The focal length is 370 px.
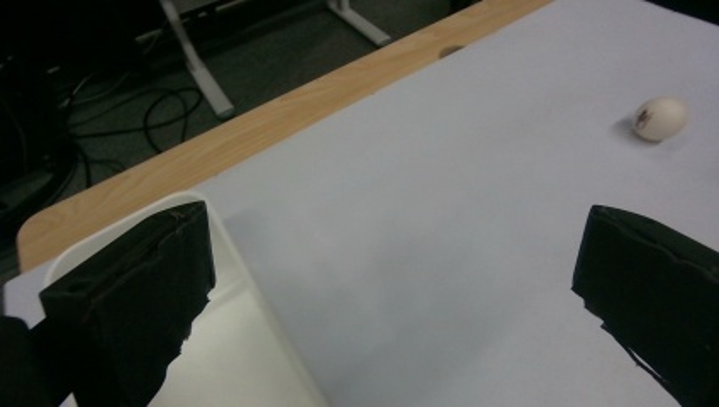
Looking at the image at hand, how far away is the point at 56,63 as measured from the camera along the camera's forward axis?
1597 mm

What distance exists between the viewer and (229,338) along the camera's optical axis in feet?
0.891

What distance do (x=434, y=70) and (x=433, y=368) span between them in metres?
0.344

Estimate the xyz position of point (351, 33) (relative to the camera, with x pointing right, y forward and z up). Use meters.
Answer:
(-0.036, 1.712, 0.798)

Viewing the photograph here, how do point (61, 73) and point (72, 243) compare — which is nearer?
point (72, 243)

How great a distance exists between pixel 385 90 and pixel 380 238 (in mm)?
202

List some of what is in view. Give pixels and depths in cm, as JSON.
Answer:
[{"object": "ball", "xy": [660, 119], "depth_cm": 32.9}]

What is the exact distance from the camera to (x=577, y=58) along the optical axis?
441 mm

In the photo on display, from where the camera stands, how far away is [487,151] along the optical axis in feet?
1.192

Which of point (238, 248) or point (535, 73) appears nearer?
point (238, 248)

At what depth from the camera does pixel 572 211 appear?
31.5 centimetres

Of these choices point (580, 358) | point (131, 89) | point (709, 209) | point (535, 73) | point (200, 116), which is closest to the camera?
point (580, 358)

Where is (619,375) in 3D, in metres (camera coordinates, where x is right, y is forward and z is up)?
(0.169, 0.238, -0.112)

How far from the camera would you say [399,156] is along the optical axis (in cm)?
36.9

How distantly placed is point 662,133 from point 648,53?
0.166 m

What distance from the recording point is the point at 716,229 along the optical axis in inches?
11.56

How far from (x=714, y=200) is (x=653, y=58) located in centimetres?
21.0

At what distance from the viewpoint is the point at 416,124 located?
39.5 centimetres
